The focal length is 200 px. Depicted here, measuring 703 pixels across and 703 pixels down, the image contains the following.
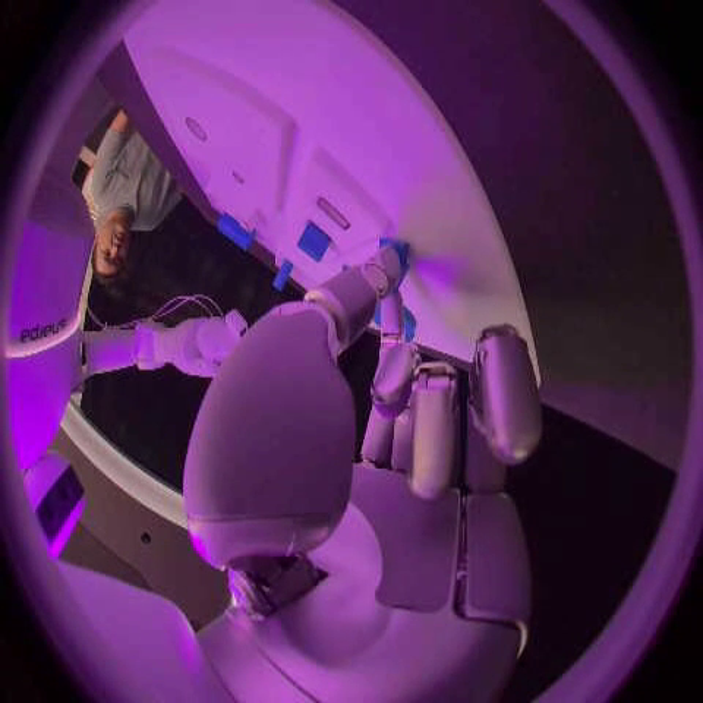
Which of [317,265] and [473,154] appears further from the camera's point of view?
[317,265]

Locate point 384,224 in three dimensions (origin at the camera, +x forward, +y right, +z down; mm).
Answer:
(98, 17, -57)

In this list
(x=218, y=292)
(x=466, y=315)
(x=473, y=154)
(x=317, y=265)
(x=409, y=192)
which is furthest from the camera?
(x=218, y=292)

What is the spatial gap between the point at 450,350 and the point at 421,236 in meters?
0.144

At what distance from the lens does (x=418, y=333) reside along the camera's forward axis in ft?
0.758

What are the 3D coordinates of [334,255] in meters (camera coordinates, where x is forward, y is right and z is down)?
(0.166, -0.017, -0.070)

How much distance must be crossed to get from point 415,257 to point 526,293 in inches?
2.66

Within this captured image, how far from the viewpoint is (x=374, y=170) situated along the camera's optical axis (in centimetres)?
7.5

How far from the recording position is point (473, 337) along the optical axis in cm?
15.2

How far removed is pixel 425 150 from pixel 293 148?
2.92 inches

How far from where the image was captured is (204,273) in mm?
643

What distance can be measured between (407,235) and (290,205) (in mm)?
101

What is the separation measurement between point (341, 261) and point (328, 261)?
0.024m

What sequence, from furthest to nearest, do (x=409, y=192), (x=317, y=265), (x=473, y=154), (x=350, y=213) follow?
(x=317, y=265) > (x=350, y=213) > (x=409, y=192) > (x=473, y=154)

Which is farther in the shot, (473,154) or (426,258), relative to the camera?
(426,258)

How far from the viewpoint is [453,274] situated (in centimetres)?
10.6

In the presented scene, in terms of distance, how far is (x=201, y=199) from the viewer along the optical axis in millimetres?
330

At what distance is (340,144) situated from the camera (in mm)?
70

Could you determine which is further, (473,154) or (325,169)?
(325,169)

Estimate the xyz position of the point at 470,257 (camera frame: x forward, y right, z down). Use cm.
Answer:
(8.5, 5.9, -4.0)

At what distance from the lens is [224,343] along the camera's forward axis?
34.1 cm

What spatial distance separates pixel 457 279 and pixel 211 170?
242 millimetres

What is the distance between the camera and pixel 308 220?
13.7 centimetres
